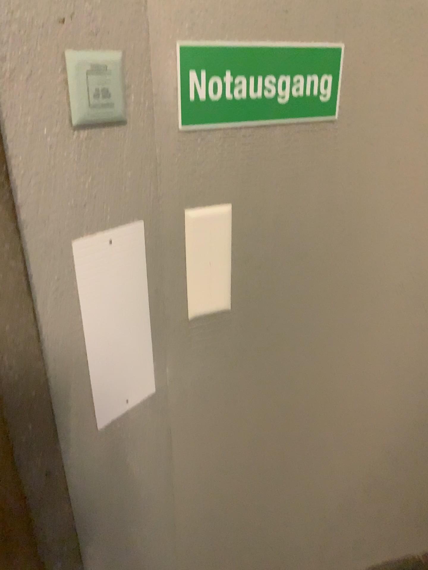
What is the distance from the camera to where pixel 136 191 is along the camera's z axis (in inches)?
28.0

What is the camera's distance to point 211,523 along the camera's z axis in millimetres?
1164

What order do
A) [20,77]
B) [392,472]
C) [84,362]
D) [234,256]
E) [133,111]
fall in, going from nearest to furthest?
[20,77] → [133,111] → [84,362] → [234,256] → [392,472]

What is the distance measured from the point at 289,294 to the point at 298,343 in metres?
0.13

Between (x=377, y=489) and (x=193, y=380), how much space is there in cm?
82

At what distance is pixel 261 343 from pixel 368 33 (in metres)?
0.60

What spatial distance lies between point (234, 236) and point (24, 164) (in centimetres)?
39

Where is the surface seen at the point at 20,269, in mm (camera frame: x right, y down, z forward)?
(-240, -12, 591)

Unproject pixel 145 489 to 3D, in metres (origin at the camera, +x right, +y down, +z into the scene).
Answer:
(-0.14, 0.43, 0.96)

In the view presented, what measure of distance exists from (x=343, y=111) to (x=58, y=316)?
0.60m

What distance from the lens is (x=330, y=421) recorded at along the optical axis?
3.89 ft

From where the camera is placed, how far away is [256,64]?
736mm

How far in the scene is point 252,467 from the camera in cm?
114

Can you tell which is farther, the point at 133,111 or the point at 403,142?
the point at 403,142

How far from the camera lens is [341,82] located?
826 mm

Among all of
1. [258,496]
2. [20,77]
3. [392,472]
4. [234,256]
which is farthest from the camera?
[392,472]

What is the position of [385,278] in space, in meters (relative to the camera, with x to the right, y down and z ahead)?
(0.38, 0.00, 1.06)

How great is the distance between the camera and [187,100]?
2.34ft

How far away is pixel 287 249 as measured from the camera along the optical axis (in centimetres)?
92

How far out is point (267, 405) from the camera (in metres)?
1.07

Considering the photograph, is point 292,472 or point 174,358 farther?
point 292,472

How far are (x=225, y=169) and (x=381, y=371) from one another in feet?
2.27

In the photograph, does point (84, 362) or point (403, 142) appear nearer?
point (84, 362)
